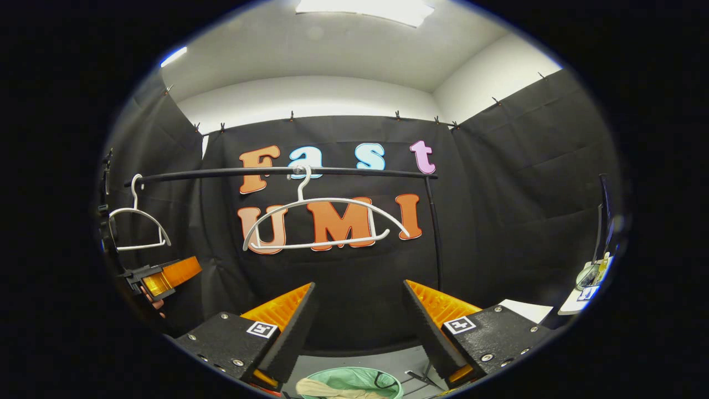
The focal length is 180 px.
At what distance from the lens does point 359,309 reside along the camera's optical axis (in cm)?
90.9

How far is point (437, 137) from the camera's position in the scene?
4.225ft

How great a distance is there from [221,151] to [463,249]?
1925mm

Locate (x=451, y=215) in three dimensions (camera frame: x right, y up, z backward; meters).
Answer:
(0.685, -0.093, -1.140)

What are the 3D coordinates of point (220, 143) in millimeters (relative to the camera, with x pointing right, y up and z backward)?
(-966, 491, -924)

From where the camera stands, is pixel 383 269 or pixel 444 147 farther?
pixel 444 147

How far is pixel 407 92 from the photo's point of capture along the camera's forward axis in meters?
2.262

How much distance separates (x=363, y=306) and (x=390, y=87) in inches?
120.70

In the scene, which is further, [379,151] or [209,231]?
[379,151]

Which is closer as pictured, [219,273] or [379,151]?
[219,273]

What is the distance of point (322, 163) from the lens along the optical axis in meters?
1.079

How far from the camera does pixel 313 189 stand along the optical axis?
1.024m

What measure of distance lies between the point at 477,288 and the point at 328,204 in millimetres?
1360

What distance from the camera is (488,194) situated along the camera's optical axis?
3.490 feet

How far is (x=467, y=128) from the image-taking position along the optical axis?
1.232 m

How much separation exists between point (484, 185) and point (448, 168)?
33.2cm

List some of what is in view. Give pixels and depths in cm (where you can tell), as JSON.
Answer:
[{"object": "clothes", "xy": [328, 392]}, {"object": "pale green round hamper", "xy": [354, 382]}, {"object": "black metal rail", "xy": [277, 171], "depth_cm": 35.5}]

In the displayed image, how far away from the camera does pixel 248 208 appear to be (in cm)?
93.8
